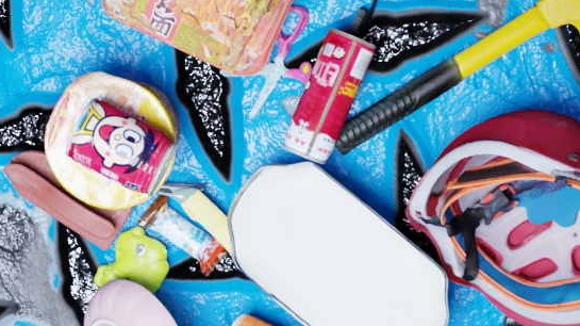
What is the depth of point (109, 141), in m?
0.996
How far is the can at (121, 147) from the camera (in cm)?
96.2
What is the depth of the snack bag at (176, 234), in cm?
111.6
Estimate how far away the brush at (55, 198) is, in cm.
109.8
